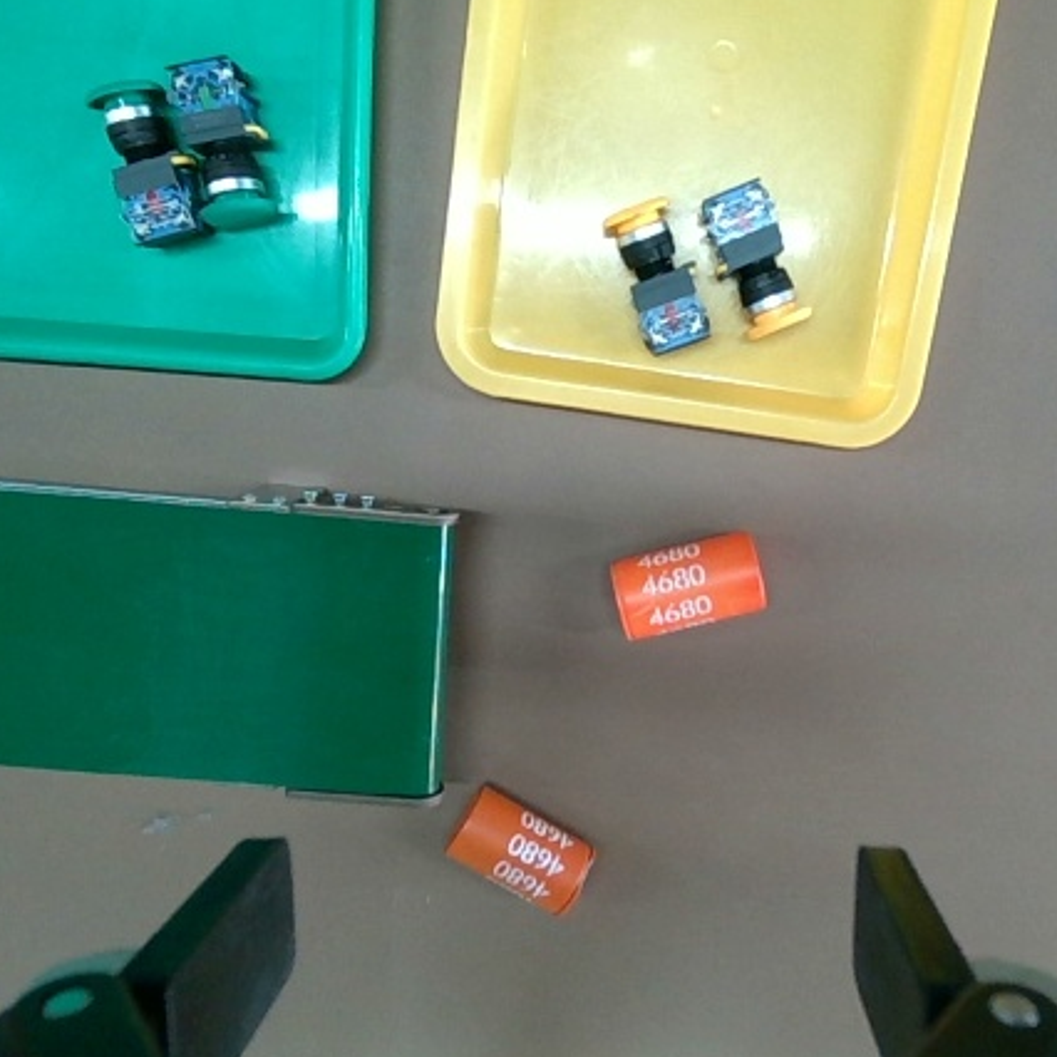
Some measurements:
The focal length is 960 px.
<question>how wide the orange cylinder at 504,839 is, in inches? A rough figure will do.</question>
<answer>2 in</answer>
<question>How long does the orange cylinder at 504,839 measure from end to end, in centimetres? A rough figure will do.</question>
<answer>8 cm</answer>
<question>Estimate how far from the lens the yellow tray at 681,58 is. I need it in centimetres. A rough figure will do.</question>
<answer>51 cm</answer>
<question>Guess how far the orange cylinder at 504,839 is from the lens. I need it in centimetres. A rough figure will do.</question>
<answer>56 cm</answer>
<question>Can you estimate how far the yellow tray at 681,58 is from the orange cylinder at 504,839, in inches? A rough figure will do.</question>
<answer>18 in</answer>
